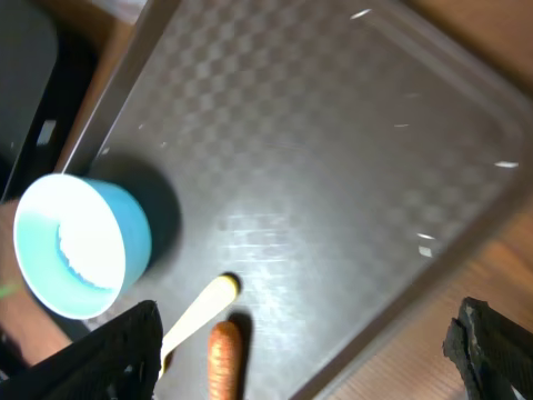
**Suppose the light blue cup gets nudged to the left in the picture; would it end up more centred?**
No.

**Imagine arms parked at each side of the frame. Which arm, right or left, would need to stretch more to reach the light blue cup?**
Right.

